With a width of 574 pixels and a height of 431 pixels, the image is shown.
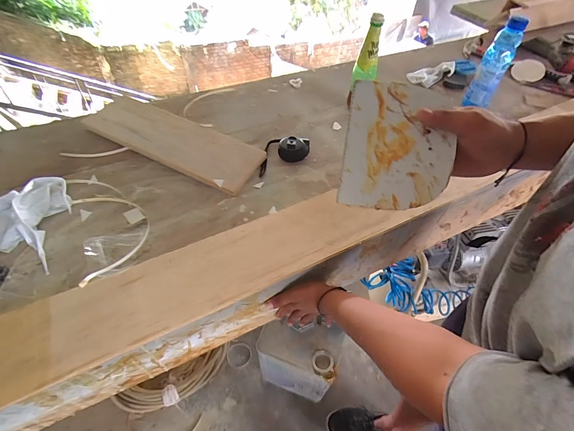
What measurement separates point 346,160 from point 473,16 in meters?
1.245

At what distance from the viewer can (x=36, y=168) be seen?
2.146ft

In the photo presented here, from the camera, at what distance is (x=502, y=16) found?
1063mm

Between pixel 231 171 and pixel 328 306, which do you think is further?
pixel 231 171

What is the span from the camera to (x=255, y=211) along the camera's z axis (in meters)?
0.576

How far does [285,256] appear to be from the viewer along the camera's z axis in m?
0.495

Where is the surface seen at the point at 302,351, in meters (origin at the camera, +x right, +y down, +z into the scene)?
(0.045, 0.387, 0.861)

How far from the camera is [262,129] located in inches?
29.26

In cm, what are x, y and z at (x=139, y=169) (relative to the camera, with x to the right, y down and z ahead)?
(-31.1, -9.7, 63.8)

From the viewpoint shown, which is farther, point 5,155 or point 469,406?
point 5,155

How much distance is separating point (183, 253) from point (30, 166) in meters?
0.446

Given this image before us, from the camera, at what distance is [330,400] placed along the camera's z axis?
3.492 feet

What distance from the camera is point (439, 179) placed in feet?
1.099

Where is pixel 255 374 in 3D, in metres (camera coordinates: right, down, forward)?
(-0.116, 0.587, 1.119)

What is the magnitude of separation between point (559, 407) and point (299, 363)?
741 millimetres

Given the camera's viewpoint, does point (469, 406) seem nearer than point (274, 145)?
Yes

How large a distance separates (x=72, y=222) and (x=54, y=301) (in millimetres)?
166

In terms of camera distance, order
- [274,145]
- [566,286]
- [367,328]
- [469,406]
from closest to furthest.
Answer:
[566,286] → [469,406] → [367,328] → [274,145]

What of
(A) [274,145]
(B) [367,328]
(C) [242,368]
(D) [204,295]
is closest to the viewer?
(B) [367,328]

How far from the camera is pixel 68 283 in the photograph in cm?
47.3

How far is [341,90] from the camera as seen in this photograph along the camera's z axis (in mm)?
861

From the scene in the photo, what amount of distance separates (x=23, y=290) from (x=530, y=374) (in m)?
0.631

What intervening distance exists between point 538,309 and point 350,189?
0.660ft
